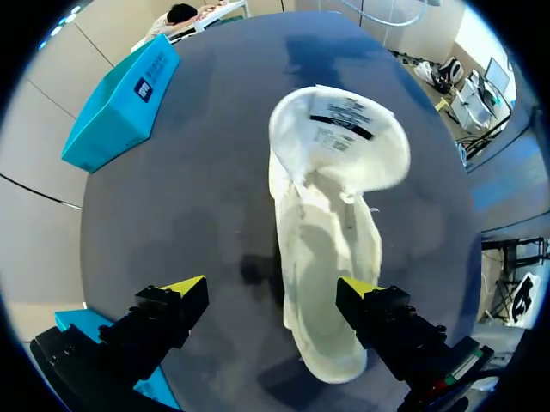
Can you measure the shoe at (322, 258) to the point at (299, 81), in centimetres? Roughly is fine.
Roughly 31 centimetres
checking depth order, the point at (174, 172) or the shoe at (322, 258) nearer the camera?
The shoe at (322, 258)
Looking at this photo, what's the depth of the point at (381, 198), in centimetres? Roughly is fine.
Roughly 22 centimetres
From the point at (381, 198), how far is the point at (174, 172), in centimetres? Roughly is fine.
Roughly 32 centimetres
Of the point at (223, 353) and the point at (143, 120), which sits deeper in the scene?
The point at (143, 120)
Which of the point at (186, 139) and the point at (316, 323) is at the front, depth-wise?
The point at (316, 323)
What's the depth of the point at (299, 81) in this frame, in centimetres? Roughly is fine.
Roughly 28 centimetres
